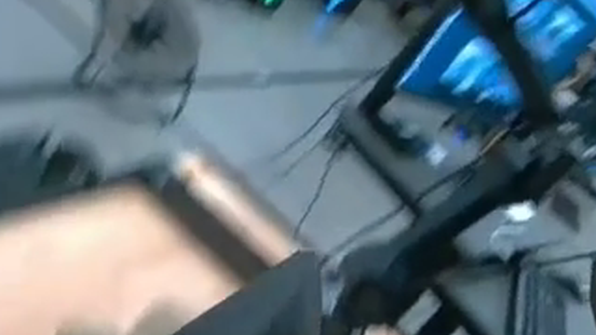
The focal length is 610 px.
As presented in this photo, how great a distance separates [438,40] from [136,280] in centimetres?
73.8

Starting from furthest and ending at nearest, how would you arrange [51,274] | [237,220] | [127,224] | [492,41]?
[237,220] → [127,224] → [51,274] → [492,41]

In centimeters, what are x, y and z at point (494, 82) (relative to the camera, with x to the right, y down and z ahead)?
(48.2, -20.8, 142.4)

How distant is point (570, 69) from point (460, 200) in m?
1.055

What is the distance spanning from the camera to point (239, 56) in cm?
443.1

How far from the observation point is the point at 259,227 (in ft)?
3.379

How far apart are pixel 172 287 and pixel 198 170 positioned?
0.294 meters

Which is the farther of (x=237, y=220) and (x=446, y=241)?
(x=237, y=220)

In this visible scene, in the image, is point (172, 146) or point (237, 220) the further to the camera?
point (172, 146)

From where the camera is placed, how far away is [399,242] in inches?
32.33

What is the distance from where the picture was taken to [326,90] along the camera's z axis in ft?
16.682

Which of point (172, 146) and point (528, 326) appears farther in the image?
point (172, 146)

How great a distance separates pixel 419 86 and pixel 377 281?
0.588 m

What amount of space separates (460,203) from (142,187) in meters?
0.471

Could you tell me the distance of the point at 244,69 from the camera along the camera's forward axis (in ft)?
14.036

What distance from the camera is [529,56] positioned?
644mm

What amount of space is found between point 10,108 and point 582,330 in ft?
7.258

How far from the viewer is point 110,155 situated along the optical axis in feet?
8.707

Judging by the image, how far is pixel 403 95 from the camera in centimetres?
127.3

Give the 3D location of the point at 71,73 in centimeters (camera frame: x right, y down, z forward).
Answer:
(-103.2, -43.9, 299.2)

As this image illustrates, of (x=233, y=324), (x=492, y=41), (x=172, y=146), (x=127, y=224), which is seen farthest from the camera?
(x=172, y=146)

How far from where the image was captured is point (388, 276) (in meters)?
0.806

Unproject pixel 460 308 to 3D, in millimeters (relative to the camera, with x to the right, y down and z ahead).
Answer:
(307, 264, 1102)
